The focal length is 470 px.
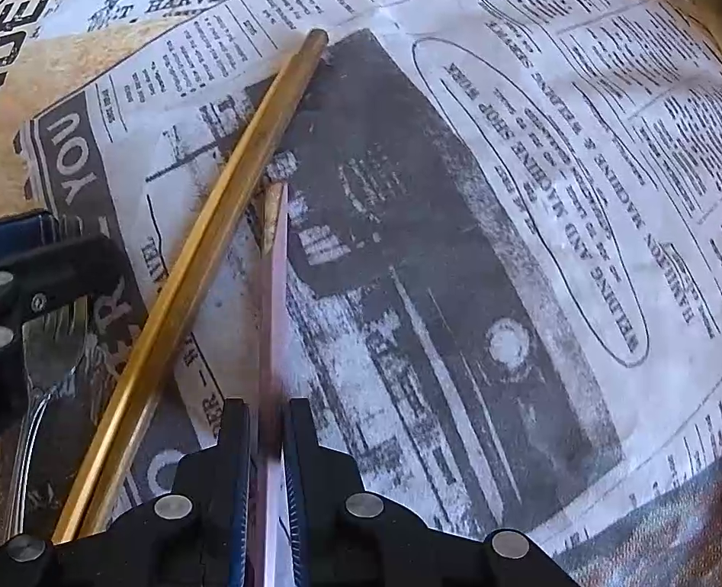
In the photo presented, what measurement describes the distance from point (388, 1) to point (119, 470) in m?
0.196

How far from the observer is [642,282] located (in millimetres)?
134

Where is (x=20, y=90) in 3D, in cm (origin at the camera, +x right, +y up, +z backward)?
(-15.5, 9.9, -16.4)

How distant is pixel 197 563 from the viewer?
2.52 inches

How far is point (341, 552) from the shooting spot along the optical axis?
0.072 meters

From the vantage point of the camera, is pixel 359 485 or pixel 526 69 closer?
pixel 359 485

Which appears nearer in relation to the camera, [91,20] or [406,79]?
[406,79]

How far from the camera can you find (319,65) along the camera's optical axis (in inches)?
6.12

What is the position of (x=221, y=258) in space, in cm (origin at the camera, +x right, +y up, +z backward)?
(-4.1, 1.1, -13.5)

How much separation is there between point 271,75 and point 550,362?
13.4 cm

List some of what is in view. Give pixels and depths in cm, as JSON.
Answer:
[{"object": "thin pinkish-brown stick", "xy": [277, 284], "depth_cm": 13.3}]

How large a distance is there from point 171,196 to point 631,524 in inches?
7.16

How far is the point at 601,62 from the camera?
0.160 metres

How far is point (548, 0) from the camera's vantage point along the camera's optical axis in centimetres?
16.9

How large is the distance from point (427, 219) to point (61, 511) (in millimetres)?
149

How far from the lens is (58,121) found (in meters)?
0.156

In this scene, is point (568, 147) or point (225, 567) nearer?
point (225, 567)

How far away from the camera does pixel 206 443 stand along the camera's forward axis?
124 mm
